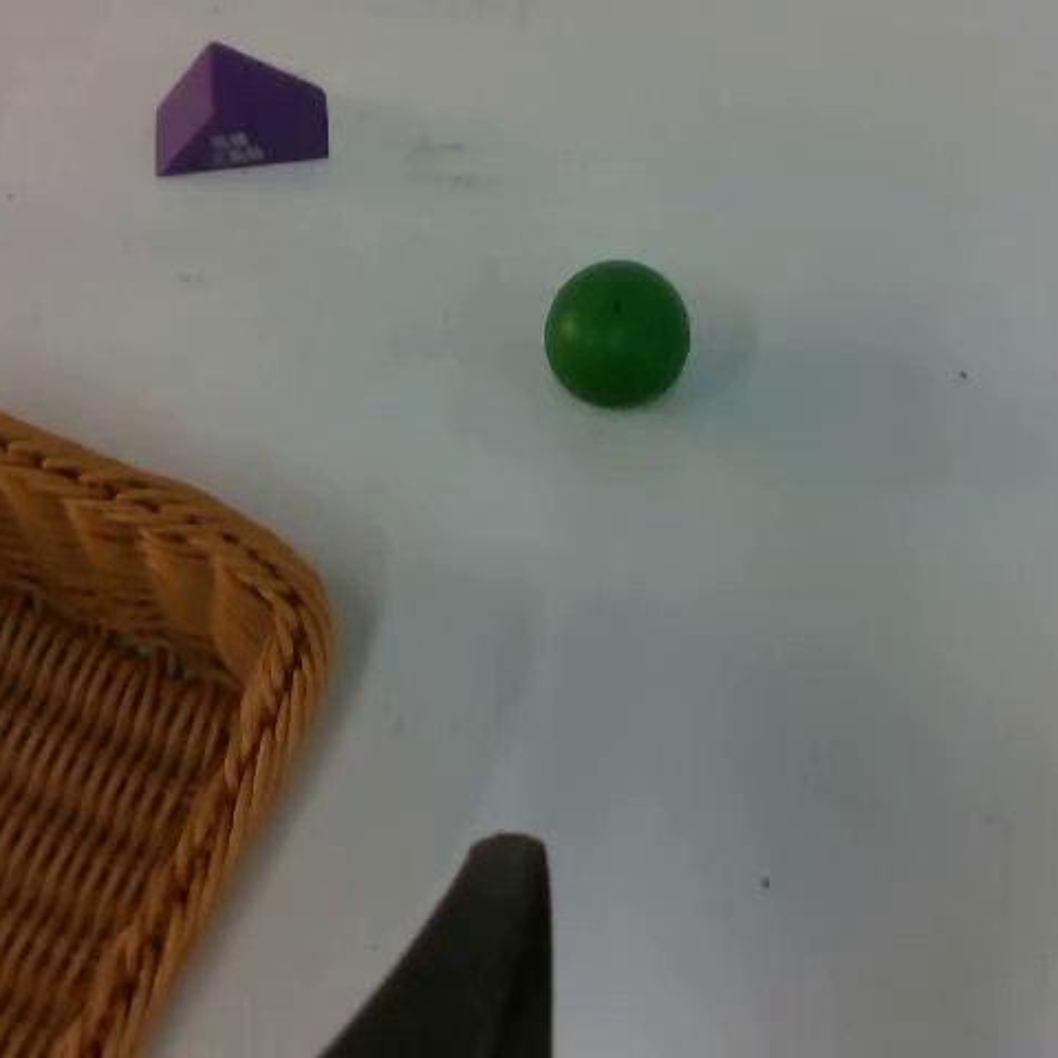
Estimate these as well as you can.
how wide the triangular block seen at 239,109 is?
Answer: I'd estimate 3.6 centimetres.
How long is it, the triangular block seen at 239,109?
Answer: around 5.8 centimetres
